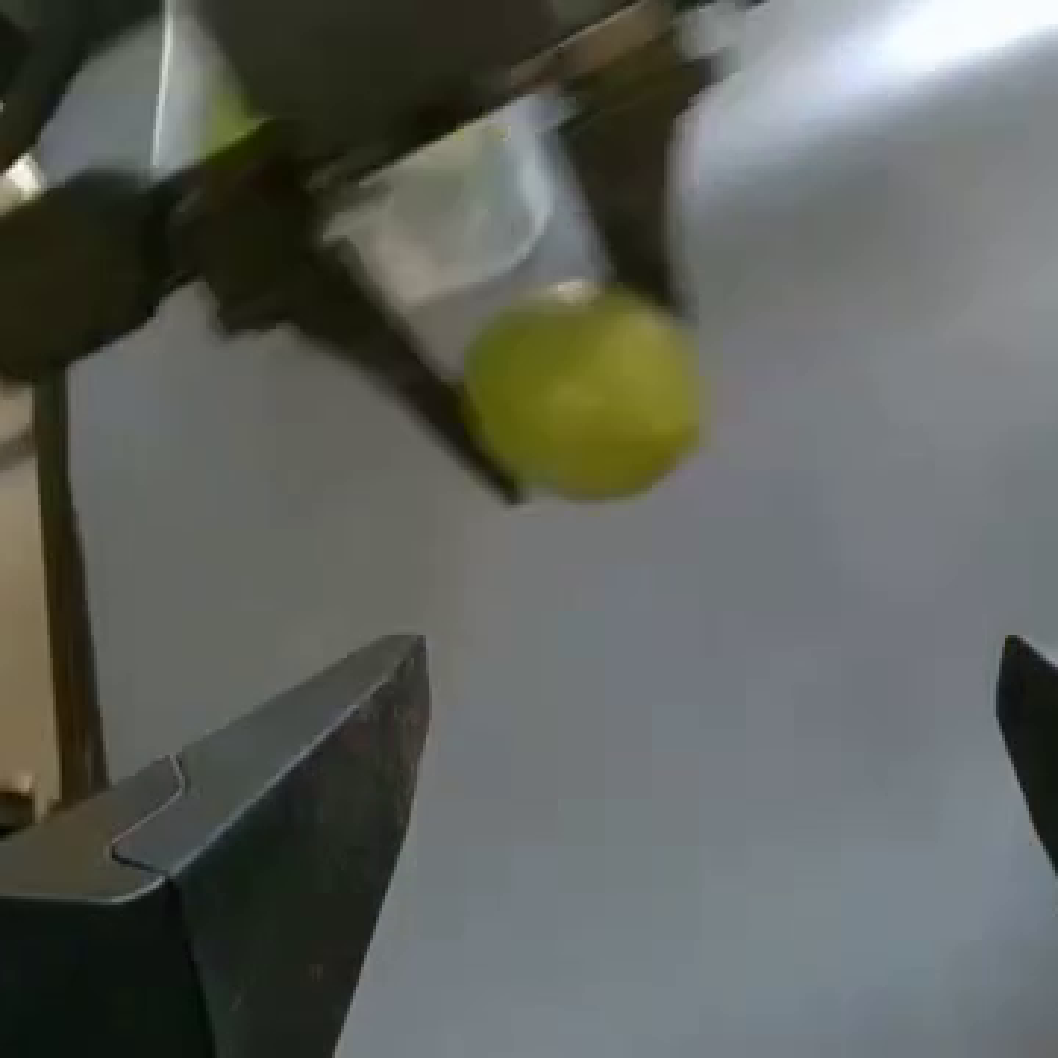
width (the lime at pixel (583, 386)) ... 5.0 cm
